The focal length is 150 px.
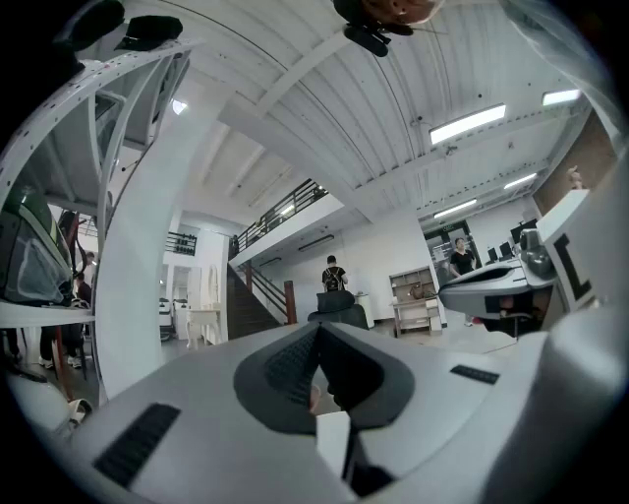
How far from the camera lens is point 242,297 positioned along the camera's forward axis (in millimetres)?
3530

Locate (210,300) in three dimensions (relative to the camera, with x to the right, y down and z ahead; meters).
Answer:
(-1.888, 0.879, 2.233)

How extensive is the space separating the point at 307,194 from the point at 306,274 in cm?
233.5

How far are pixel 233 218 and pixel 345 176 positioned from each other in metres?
4.402

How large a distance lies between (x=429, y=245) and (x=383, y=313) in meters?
2.923

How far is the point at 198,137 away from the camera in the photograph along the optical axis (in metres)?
2.607

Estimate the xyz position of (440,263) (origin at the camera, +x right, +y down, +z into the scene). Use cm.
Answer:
(388.3, 37.6, 384.7)

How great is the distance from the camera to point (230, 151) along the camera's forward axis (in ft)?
10.739

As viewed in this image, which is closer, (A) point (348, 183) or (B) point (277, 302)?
(A) point (348, 183)

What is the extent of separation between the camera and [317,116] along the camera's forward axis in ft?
4.322

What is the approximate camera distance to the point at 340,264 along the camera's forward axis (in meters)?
3.915

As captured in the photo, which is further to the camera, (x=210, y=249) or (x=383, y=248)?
(x=383, y=248)

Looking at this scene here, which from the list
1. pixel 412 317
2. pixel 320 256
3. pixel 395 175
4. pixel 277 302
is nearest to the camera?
pixel 395 175

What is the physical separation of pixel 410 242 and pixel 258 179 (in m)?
4.636

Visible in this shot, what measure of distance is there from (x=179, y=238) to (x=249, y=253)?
3.013 meters

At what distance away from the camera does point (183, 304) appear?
131.53 inches

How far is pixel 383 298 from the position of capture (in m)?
3.121

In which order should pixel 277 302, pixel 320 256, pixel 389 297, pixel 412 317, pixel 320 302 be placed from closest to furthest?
1. pixel 320 302
2. pixel 412 317
3. pixel 389 297
4. pixel 277 302
5. pixel 320 256

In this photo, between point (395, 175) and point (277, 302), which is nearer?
point (395, 175)

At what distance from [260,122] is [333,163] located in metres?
1.202

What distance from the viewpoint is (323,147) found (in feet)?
5.635

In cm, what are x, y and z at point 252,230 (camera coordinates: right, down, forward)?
(-216.5, -68.6, 468.0)

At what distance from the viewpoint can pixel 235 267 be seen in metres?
4.826
